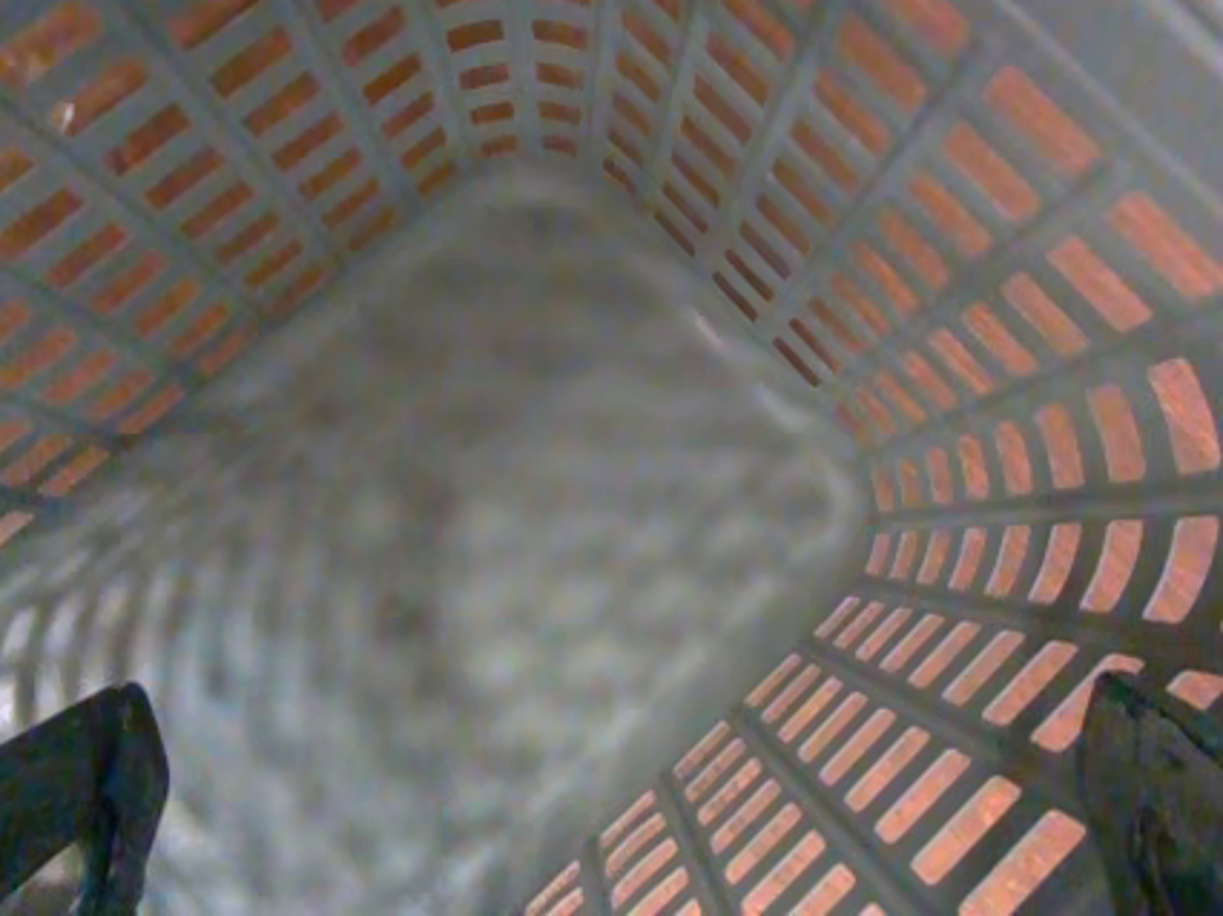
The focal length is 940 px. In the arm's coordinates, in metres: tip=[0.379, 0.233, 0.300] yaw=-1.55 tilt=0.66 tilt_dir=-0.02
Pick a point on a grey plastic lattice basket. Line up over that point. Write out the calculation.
Grey plastic lattice basket: at (655, 202)
Spot straight below the gripper: (605, 629)
Gap right in the image ≈ 0.019 m
Gap up in the image ≈ 0.171 m
Image right, in the arm's axes = (cos(yaw), sin(yaw)) = (cos(-1.55), sin(-1.55)) = (0.021, -1.000)
Image up, in the arm's axes = (-sin(yaw), cos(yaw)) = (1.000, 0.021)
Move = gap right × image right + gap up × image up = 0.019 × (0.021, -1.000) + 0.171 × (1.000, 0.021) = (0.171, -0.015) m
Goal = tip + move = (0.379, 0.233) + (0.171, -0.015) = (0.550, 0.218) m
Length of the move = √(0.171² + (-0.015)²) = 0.172 m
Lined up before moving (within 0.02 m)? 0.172 ≥ 0.02, so no
